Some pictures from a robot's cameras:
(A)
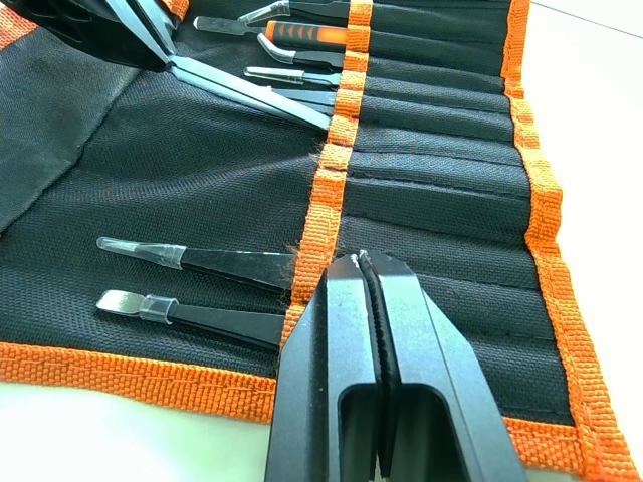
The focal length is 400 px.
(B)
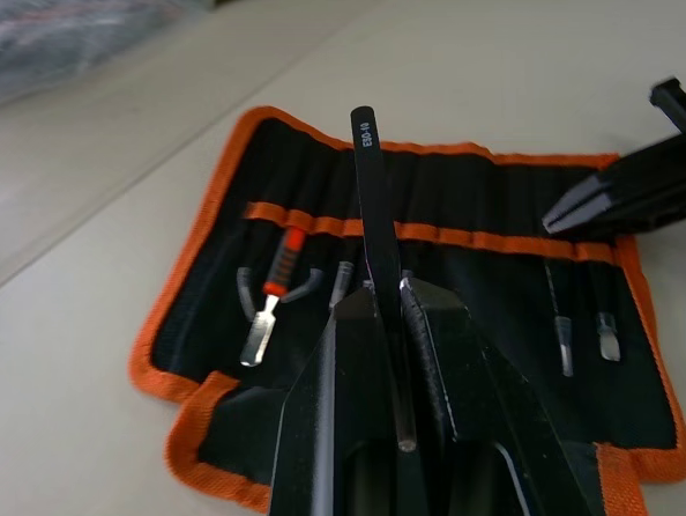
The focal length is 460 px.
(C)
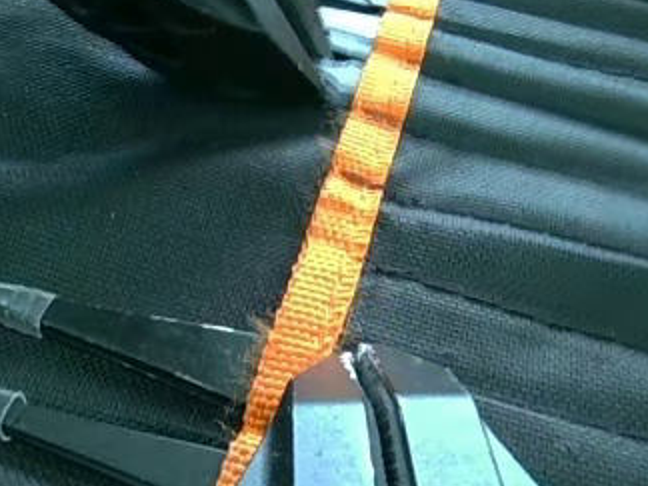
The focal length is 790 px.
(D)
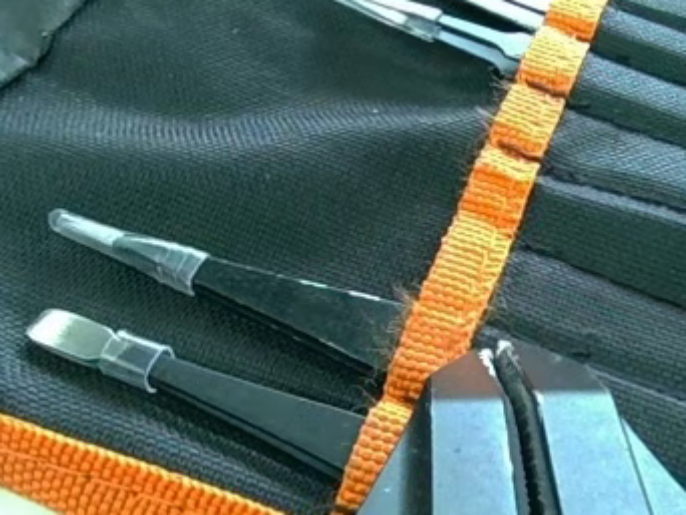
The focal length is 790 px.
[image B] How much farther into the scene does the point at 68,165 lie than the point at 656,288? approx. 2.8 inches
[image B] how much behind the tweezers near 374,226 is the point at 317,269 approx. 3.8 inches
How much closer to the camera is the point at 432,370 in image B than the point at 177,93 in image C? 2.9 inches
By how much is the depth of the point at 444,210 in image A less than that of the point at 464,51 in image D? 0.9 inches
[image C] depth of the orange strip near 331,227 approx. 5.0 inches
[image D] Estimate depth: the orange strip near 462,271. approx. 4.5 inches
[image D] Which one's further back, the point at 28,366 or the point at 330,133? the point at 330,133
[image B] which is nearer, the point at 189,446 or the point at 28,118 the point at 189,446
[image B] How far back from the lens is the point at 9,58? approx. 10.9 inches
